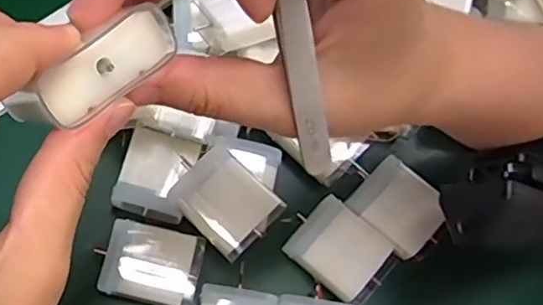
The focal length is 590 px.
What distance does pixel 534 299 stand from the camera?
35.8 centimetres

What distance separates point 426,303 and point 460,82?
16.7 cm

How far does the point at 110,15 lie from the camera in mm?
163

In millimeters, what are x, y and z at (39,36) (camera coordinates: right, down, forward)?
(-56, -28, 139)

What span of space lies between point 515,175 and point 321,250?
3.97 inches

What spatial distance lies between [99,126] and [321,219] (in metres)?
0.203

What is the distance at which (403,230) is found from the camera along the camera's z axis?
34.5 centimetres

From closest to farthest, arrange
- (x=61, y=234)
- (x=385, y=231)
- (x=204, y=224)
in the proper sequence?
(x=61, y=234)
(x=204, y=224)
(x=385, y=231)

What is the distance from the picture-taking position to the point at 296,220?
341mm

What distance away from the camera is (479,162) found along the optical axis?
30.7cm

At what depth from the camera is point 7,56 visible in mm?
126

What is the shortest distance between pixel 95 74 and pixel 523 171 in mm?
208

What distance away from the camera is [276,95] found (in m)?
0.185

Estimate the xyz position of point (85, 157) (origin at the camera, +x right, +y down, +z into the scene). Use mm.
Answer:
(-51, 1, 155)

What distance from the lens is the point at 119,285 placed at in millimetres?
302

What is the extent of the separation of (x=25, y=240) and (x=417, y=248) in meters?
0.247

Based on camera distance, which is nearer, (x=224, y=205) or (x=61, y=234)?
(x=61, y=234)

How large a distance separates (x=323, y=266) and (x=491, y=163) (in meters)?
0.096

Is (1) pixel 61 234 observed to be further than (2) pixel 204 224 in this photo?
No

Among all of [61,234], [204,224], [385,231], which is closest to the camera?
[61,234]

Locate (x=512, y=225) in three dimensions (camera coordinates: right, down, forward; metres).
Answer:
(0.101, 0.033, 0.276)

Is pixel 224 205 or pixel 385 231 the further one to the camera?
pixel 385 231

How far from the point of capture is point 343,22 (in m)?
0.178
